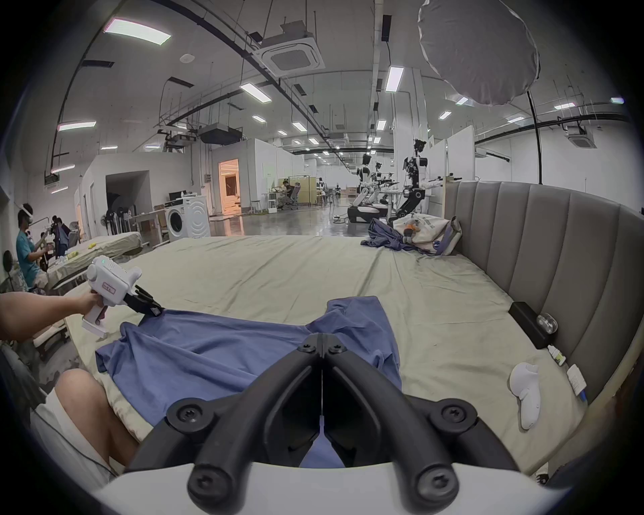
In this photo, does the surface at (445, 348) lie less than 18 in from the point the shot was taken from? Answer yes or no. Answer: Yes.
Checking: how far is the surface at (438, 302) from my camera right now? Use inches. Answer: 17.0
how far away is the surface at (299, 134) from the camera in this shot
Use inches. Answer: 272.8
Estimate how far the surface at (415, 328) lies from the surface at (299, 134) in the physical scene. Use inches. Answer: 336.1
Range to the surface at (338, 172)? Use inches. Answer: 278.6
Can you measure the surface at (234, 290) to the surface at (338, 172)? Use inches. Answer: 293.7
How far away does the surface at (373, 215) sit from the point where this was shot? Use inches. Answer: 159.6
Work out how far the surface at (415, 328) is from the camera's viewpoint. Use inches. Answer: 14.0
